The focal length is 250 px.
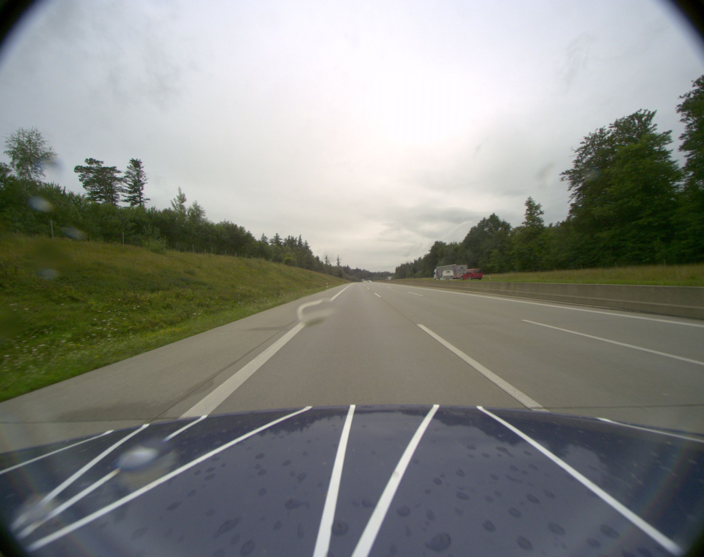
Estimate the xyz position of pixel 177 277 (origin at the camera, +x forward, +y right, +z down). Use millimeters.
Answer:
(18467, -13162, -280)

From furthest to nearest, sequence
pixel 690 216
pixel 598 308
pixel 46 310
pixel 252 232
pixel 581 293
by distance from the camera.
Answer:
1. pixel 252 232
2. pixel 690 216
3. pixel 581 293
4. pixel 598 308
5. pixel 46 310

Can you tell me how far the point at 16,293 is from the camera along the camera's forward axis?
8847mm

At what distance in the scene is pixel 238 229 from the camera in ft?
203

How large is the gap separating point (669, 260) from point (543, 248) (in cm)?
2710

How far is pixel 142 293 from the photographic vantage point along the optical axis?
13.0 meters

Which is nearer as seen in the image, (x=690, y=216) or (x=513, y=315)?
(x=513, y=315)

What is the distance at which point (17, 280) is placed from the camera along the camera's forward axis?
9.70 m

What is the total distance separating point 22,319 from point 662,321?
19272mm

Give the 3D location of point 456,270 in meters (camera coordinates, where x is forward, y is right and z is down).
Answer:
(49.16, 20.45, -2.14)

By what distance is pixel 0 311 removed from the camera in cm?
774

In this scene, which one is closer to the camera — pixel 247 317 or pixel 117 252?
pixel 247 317

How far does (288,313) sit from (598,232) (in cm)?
6962

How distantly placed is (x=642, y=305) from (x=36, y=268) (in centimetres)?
2541

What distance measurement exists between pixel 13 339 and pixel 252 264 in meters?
38.8

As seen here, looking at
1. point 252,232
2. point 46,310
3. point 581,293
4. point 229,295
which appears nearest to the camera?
point 46,310

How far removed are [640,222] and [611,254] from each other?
7364 mm

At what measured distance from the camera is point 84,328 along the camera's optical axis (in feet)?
26.1

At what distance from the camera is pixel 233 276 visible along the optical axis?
88.6 ft

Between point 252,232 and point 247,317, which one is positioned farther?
point 252,232

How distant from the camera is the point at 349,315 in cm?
1120

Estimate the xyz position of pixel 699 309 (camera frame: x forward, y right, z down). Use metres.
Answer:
(7.65, 10.72, 0.86)

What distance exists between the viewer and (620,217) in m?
44.1
